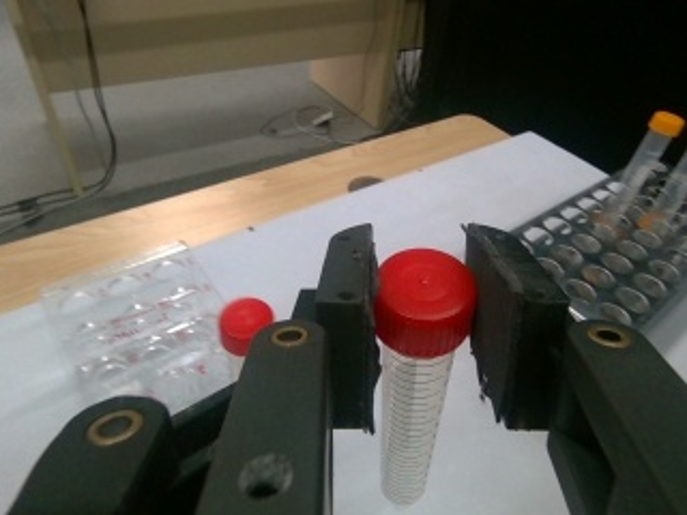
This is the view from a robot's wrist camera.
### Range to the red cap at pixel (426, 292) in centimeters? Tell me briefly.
Estimated at 9.2 cm.

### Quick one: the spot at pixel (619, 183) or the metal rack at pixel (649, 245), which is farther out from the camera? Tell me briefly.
The spot at pixel (619, 183).

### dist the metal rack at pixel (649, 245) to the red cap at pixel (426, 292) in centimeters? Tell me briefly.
Around 29.9 cm, point to point.

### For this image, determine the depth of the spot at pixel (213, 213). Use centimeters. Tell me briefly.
45.0 cm.

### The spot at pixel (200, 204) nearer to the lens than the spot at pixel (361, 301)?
nope

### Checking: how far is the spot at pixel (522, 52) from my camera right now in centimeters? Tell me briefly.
The spot at pixel (522, 52) sits about 120.1 cm away.

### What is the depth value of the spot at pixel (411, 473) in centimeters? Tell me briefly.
Maybe 12.6 cm.

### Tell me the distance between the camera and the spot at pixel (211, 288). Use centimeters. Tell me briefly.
26.0 cm.

